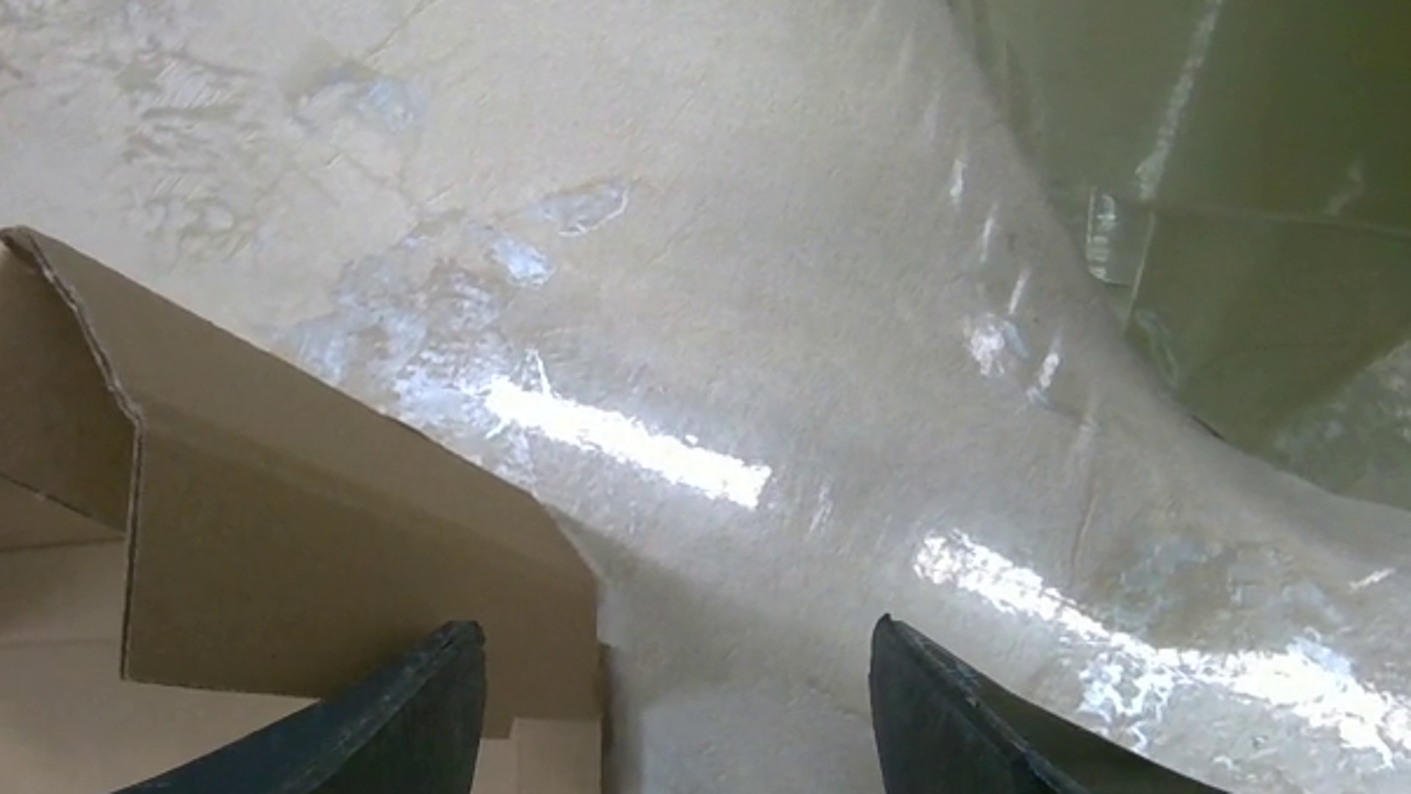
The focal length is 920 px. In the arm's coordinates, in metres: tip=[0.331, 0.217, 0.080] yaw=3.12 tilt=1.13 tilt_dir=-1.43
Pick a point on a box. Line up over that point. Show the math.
Box: at (176, 539)
Going straight down, the gripper lands at: (767, 669)
Offset right in the picture ≈ -0.039 m
Offset up in the picture ≈ 0.007 m
Picture right, in the arm's axes = (cos(yaw), sin(yaw)) = (cos(3.12), sin(3.12)) = (-1.000, 0.022)
Picture up, in the arm's axes = (-sin(yaw), cos(yaw)) = (-0.022, -1.000)
Move = offset right × picture right + offset up × picture up = -0.039 × (-1.000, 0.022) + 0.007 × (-0.022, -1.000) = (0.039, -0.008) m
Target = tip + move = (0.331, 0.217) + (0.039, -0.008) = (0.370, 0.209) m
Length of the move = √(0.039² + (-0.008)²) = 0.040 m
Lined up before the move (within 0.02 m)? 0.040 ≥ 0.02, so no
